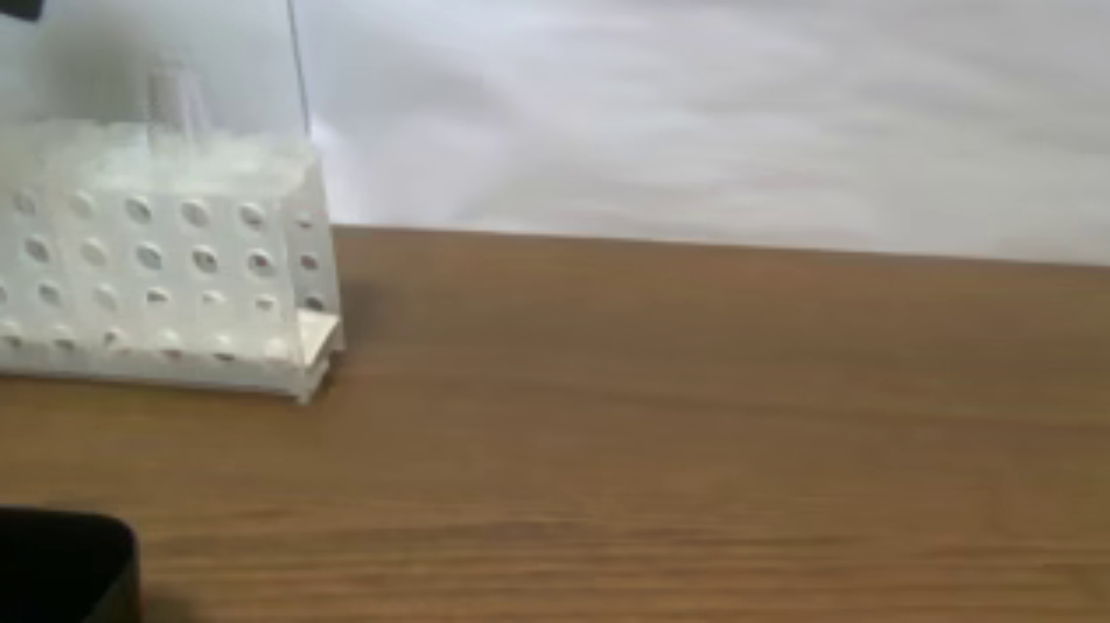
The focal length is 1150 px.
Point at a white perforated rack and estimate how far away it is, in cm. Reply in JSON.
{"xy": [71, 250], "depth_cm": 44.5}
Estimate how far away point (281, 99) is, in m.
0.594
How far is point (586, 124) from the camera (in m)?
0.598
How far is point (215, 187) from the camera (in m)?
0.432
